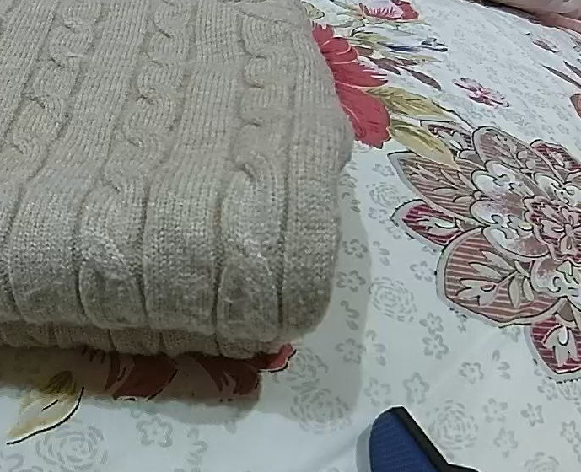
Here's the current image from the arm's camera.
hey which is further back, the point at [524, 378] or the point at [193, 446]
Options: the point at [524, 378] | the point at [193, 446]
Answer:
the point at [524, 378]
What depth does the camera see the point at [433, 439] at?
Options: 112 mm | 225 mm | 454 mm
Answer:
112 mm
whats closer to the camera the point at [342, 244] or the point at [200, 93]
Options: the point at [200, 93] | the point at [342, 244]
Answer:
the point at [200, 93]
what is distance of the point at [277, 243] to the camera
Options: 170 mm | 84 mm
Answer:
84 mm
